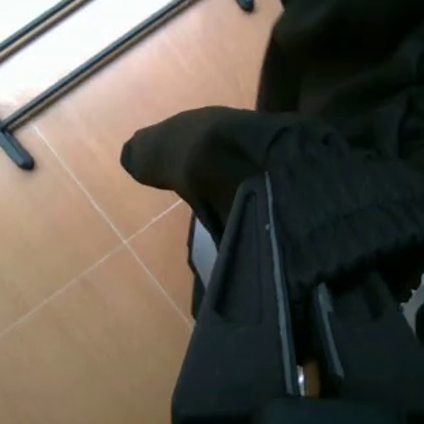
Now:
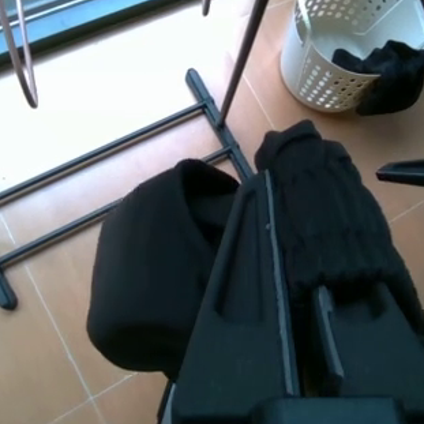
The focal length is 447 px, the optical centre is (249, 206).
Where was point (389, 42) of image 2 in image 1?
out of view
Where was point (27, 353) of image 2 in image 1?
[56, 208]
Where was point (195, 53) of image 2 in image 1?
out of view
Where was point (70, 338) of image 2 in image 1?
[92, 190]
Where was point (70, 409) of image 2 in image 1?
[107, 254]
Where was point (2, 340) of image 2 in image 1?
[28, 198]
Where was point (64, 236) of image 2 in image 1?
[65, 90]
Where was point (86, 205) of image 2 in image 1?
[80, 53]
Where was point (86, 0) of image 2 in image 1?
out of view
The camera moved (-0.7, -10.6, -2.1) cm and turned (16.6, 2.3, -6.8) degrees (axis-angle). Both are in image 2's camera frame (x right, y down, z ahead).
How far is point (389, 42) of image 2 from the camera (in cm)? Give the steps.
Match in image 1: out of view, so can't triangulate
Depth by eye: about 123.6 cm
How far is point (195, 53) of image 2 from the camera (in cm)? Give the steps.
Match in image 1: out of view, so can't triangulate
Depth by eye: about 146.0 cm
